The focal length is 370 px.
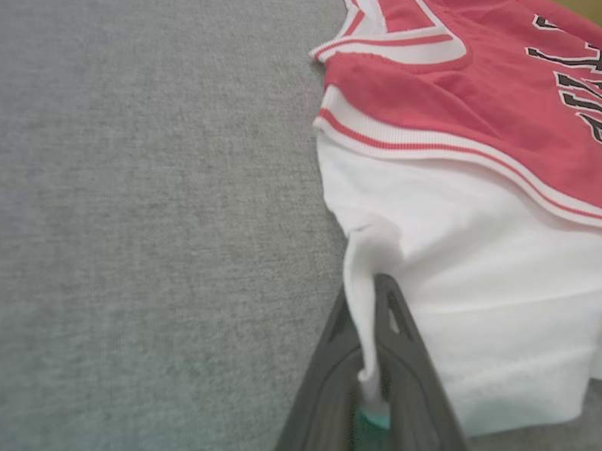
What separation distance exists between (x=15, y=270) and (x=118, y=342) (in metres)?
0.03

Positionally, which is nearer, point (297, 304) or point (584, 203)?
point (297, 304)

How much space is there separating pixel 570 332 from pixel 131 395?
0.11m

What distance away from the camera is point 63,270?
9.4 cm

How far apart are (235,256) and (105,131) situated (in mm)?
58

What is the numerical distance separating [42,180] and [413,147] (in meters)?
0.11

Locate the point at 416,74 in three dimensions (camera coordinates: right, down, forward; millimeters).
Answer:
(50, -66, 159)

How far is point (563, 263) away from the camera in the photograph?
10.9 cm

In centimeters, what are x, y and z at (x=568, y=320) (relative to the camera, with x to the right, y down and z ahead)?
(7.6, 2.7, 9.3)

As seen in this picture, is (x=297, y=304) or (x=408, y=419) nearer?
(x=408, y=419)

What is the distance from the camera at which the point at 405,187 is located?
0.402ft

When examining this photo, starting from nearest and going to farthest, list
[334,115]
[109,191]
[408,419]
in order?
[408,419], [109,191], [334,115]

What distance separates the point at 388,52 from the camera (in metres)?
0.16

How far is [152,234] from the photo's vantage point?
0.10m

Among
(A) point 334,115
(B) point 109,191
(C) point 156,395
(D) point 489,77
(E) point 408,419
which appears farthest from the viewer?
(D) point 489,77

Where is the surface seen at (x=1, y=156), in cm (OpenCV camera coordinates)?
(-7.8, -1.8, 11.2)

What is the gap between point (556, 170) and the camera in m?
0.14

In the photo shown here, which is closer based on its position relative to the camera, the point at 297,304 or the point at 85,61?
the point at 297,304

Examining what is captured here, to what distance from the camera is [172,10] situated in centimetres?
18.0

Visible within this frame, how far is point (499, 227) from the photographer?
4.58 inches

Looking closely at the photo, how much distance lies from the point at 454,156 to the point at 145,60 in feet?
0.39

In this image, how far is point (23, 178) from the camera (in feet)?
0.35
